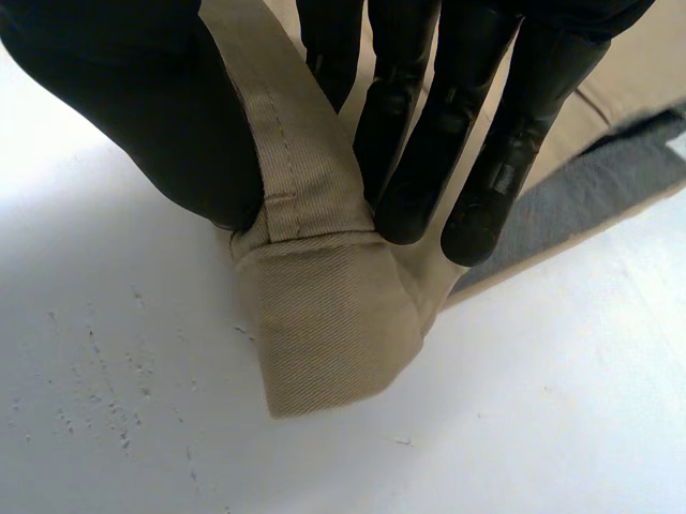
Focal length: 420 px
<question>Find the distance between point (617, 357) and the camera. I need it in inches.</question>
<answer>7.7 in.</answer>
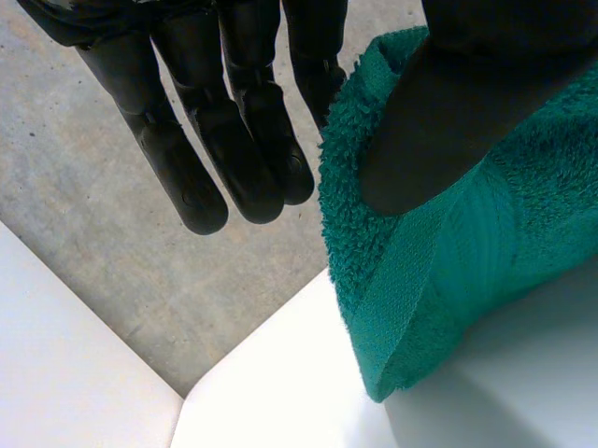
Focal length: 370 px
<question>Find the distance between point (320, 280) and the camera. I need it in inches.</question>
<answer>23.9 in.</answer>
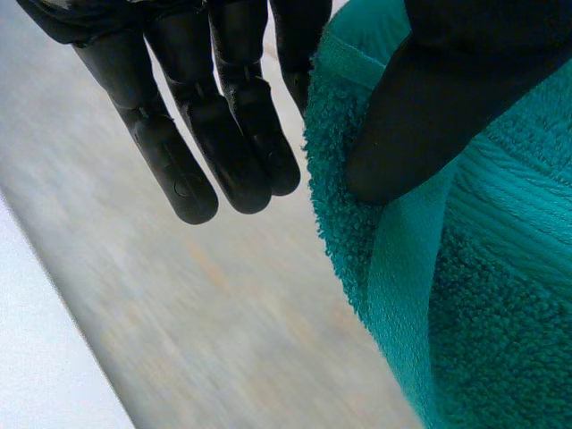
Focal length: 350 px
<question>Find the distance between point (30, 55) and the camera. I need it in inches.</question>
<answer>30.9 in.</answer>
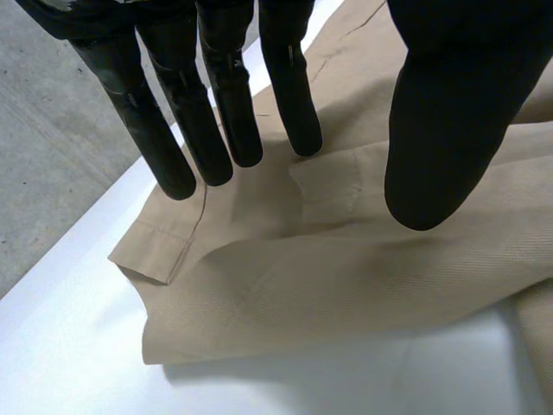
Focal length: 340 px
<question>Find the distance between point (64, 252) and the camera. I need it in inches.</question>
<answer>17.5 in.</answer>
